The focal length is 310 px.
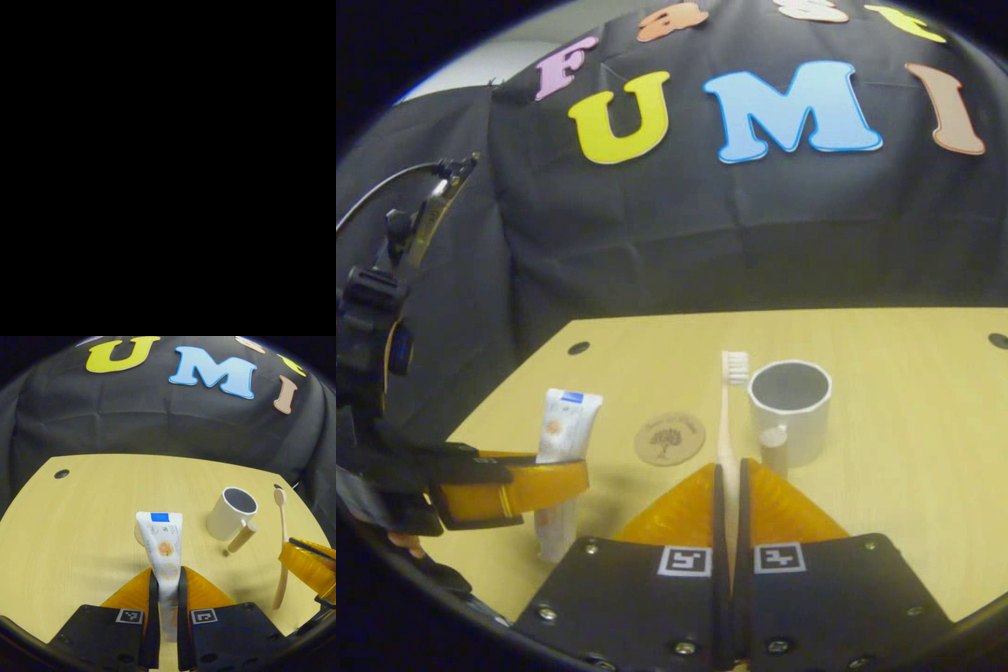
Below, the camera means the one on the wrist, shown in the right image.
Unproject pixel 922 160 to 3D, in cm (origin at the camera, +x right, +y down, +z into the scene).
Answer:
(47.2, -42.3, 33.4)

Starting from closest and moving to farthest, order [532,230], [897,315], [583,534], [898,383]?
[583,534]
[898,383]
[897,315]
[532,230]

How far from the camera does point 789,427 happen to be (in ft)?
0.72

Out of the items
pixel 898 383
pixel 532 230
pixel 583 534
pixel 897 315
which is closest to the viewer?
pixel 583 534

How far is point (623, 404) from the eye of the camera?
1.391ft

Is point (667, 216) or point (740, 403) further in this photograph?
point (667, 216)

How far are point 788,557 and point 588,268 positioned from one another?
914mm

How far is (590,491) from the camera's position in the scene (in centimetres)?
29.1

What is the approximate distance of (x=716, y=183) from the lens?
589 millimetres

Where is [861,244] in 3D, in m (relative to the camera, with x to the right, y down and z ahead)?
(0.390, -0.229, 0.509)

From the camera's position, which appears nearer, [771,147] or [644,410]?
[644,410]

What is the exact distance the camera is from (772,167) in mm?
514

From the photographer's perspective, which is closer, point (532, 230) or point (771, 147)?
point (771, 147)

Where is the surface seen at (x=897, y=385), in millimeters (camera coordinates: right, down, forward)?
(282, 71, 295)

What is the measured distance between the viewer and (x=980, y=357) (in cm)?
25.8

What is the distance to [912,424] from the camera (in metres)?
0.23

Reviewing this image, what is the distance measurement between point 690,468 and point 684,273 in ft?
1.87

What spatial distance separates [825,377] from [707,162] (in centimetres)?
59.7

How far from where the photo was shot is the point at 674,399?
40.5cm

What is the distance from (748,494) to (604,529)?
23.0 centimetres

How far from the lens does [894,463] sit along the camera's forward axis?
20.8 cm

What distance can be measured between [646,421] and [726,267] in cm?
47.1

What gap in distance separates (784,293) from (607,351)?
423 mm
